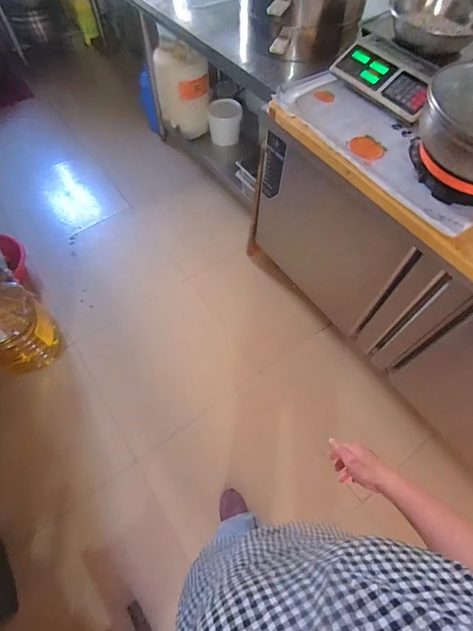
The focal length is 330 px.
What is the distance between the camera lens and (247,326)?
1450mm

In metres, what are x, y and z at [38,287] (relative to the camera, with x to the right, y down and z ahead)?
(-0.892, -0.128, 1.503)

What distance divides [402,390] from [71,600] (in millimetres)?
1296

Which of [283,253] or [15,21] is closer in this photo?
[283,253]

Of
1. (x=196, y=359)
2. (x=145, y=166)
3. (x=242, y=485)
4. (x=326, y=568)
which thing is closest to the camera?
(x=326, y=568)

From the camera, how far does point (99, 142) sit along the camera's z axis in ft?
6.710

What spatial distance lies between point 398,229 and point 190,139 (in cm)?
127.0

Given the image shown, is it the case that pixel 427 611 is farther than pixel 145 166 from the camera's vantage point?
No

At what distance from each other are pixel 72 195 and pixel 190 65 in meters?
0.892

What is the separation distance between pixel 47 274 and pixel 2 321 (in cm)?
43.0

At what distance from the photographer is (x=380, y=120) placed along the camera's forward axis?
863mm

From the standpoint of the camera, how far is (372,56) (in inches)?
34.88

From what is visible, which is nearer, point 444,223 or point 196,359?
point 444,223

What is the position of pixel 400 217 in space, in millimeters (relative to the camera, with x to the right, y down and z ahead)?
(369, -221, 750)

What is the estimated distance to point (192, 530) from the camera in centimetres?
108.8

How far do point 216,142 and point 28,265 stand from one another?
107.9 centimetres

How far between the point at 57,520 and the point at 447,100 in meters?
1.568

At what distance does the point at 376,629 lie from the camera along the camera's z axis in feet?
0.657

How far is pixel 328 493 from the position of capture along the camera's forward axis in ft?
3.817

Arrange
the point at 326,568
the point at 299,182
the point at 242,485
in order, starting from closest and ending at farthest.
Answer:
the point at 326,568
the point at 299,182
the point at 242,485

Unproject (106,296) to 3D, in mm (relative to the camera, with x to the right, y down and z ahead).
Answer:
(-584, -84, 1501)

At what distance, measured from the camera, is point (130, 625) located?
0.953m

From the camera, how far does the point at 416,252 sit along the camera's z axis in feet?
2.671
